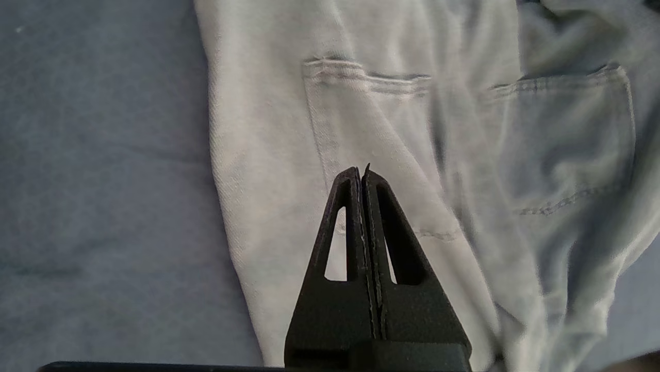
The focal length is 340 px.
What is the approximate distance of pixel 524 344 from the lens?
0.986 feet

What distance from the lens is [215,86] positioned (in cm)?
18.3

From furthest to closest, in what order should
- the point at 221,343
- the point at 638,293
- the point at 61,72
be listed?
1. the point at 638,293
2. the point at 221,343
3. the point at 61,72

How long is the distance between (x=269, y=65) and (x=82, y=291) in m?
0.153

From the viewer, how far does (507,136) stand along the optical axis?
263mm

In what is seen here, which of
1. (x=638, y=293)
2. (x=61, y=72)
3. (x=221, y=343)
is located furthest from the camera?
(x=638, y=293)

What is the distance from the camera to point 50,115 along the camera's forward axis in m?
0.162

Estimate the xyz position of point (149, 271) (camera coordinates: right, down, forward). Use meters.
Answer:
(-0.098, 0.045, 0.182)

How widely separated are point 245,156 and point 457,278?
190 millimetres

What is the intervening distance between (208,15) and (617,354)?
709mm

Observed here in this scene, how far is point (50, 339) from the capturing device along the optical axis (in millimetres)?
166

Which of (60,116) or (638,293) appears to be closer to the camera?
(60,116)

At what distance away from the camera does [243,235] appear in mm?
194

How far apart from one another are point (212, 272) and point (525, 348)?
0.286m

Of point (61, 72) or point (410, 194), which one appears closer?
point (61, 72)

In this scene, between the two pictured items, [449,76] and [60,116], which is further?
[449,76]

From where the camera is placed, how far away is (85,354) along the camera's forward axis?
17.2cm

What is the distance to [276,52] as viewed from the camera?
18.6 cm

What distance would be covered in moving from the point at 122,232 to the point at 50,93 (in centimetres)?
7.5

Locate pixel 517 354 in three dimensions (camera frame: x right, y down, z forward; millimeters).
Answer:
(173, 151, 304)

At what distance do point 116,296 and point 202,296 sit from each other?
0.044 m

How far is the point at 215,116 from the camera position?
18.4 centimetres

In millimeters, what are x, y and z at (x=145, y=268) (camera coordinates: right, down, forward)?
(-99, 43, 181)
